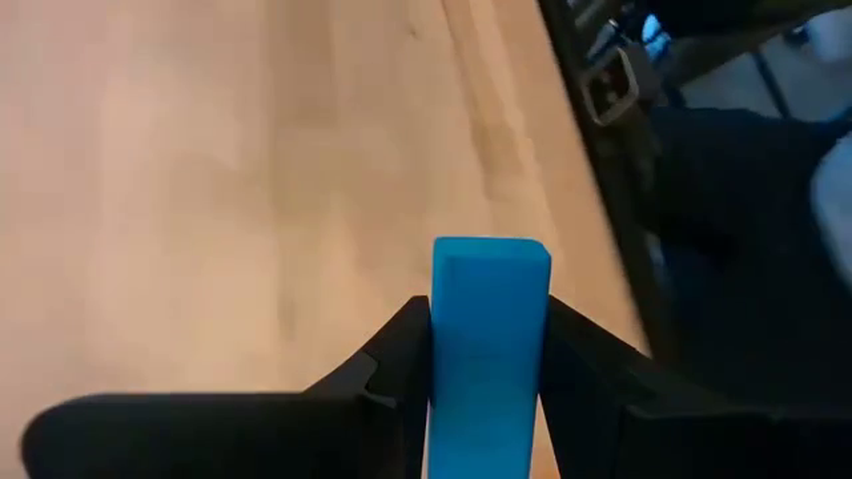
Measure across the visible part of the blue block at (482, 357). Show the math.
Real span ≈ 2.2 cm
Opposite edges: (433, 357), (539, 359)
Apparent span = √((539 - 433)² + (359 - 357)²) = 106 px
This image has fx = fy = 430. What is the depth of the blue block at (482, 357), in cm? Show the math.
Depth = focal length · real span / apparent span = 430 · 2.2 / 106 = 8.9 cm
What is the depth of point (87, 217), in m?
0.231
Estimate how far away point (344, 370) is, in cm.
6.9
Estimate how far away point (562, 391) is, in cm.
8.5
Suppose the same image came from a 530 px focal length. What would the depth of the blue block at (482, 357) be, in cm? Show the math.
Depth = focal length · real span / apparent span = 530 · 2.2 / 106 = 11.0 cm
